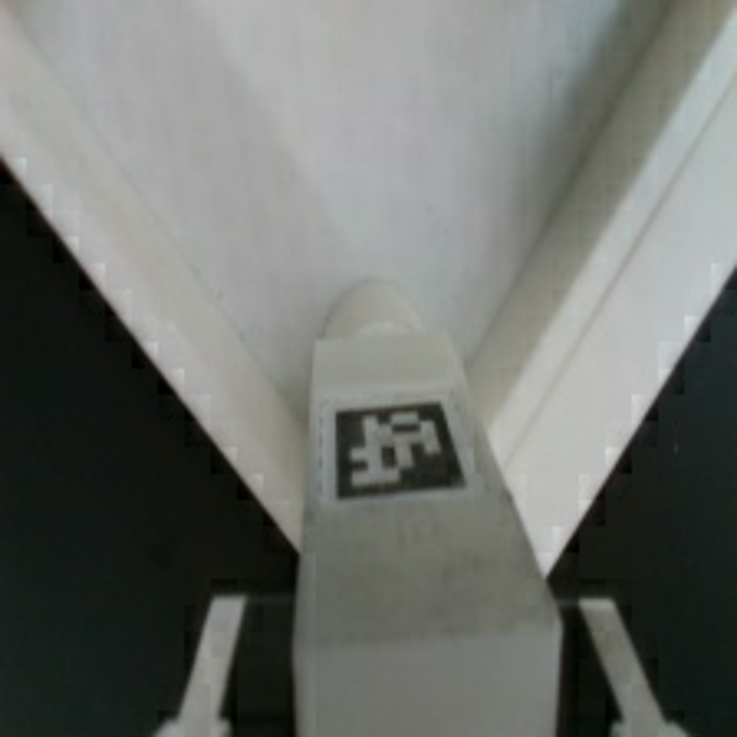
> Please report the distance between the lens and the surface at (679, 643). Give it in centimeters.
17.6 centimetres
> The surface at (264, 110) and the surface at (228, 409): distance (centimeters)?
4.5 centimetres
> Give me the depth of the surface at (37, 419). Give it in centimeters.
14.3 centimetres
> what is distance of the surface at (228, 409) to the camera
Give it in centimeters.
11.8 centimetres
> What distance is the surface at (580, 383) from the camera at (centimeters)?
12.6 centimetres
